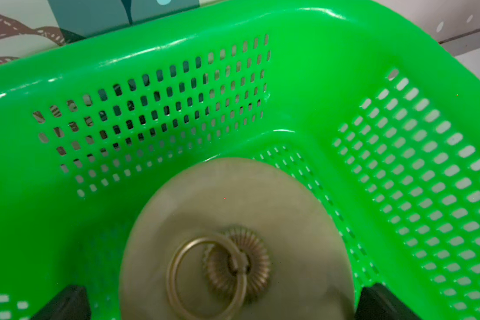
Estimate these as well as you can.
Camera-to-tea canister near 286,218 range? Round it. around 10 cm
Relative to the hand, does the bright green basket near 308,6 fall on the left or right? right
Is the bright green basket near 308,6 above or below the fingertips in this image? above
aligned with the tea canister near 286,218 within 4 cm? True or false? true
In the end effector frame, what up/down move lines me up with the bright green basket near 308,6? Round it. up: 7 cm
